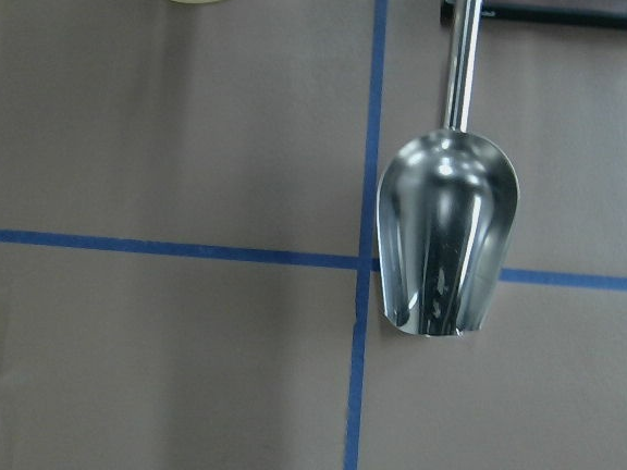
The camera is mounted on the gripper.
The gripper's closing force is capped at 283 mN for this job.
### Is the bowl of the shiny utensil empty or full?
Empty

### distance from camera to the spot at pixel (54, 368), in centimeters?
38.4 centimeters

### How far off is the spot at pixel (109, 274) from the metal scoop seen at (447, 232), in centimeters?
25.6 centimeters

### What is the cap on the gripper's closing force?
283 mN

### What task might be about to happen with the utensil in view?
Possibly picking up the scoop

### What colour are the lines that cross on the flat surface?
Blue

